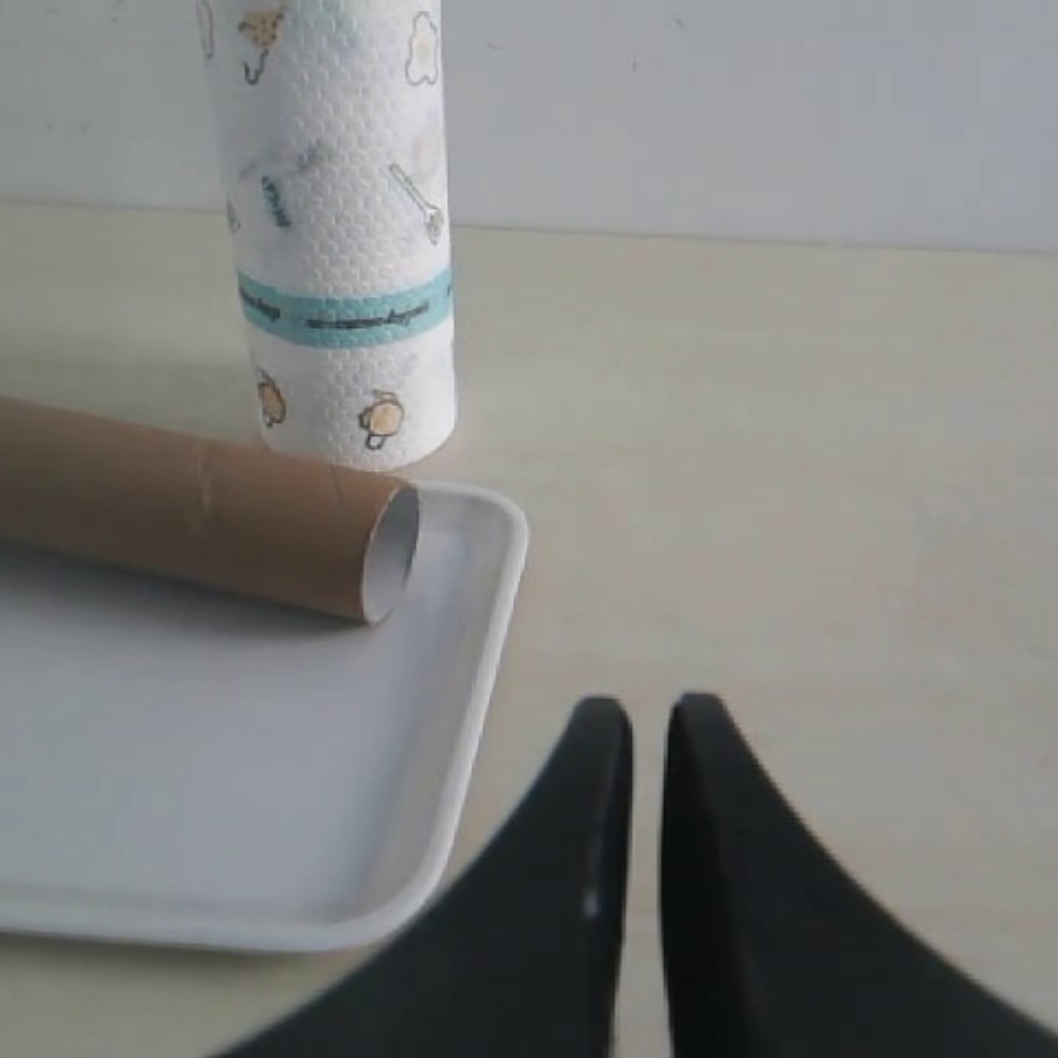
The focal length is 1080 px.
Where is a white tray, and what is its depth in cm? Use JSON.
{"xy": [181, 772], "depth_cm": 32.1}
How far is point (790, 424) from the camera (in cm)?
49.7
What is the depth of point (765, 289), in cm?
61.6
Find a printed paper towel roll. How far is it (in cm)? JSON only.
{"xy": [336, 221], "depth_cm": 38.9}
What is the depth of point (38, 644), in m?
0.361
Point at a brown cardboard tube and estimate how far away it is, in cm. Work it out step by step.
Location: (168, 499)
Edge pixels: (163, 575), (194, 437)
Span in the image = √((194 - 163)² + (575 - 437)²) = 141 px
Actual span ≈ 4.7 cm
Depth = focal length × actual span / span in the image = 1080 × 4.7 / 141 = 36.0 cm
